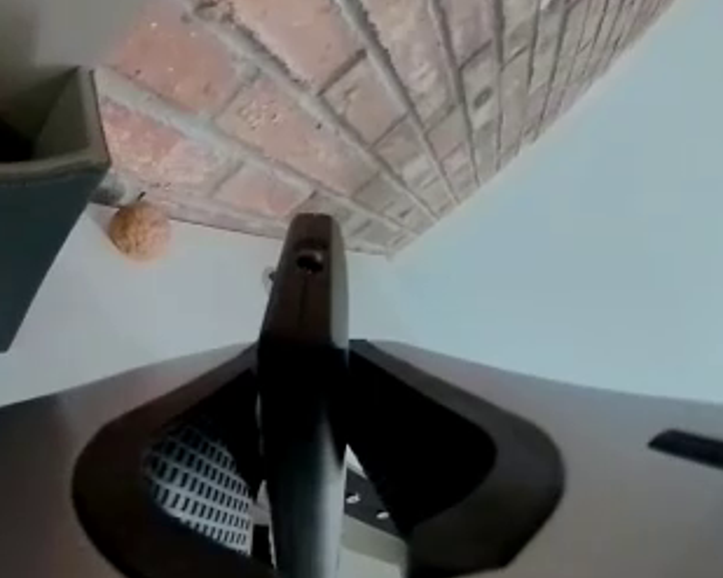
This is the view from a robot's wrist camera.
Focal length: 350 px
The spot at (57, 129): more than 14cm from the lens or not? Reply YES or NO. NO
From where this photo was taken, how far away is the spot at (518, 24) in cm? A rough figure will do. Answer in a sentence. The camera is 28cm from the spot at (518, 24).
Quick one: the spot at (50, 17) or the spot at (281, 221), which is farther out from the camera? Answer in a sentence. The spot at (281, 221) sits farther back.
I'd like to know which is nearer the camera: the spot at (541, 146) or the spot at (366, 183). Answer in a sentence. That would be the spot at (366, 183).
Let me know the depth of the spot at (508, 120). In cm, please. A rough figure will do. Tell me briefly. 51cm.
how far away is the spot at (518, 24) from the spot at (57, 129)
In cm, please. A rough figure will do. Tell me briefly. Somewhere around 39cm.
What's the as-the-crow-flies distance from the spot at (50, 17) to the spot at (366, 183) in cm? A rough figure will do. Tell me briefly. About 36cm apart.
